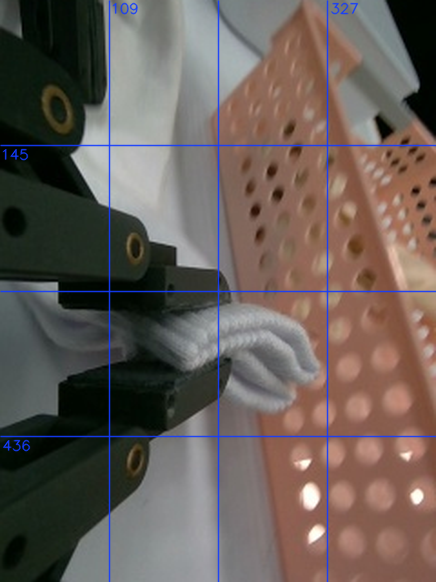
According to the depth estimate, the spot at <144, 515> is 13.1 centimetres from the camera.
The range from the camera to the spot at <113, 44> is 20.2 centimetres.
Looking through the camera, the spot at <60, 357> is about 12.3 centimetres away.
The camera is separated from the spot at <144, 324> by 9.2 centimetres.
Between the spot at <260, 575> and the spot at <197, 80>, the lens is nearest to the spot at <260, 575>.
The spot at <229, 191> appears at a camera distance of 22.7 centimetres.
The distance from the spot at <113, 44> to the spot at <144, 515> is 21.6 centimetres.
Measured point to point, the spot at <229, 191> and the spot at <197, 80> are 9.3 centimetres apart.
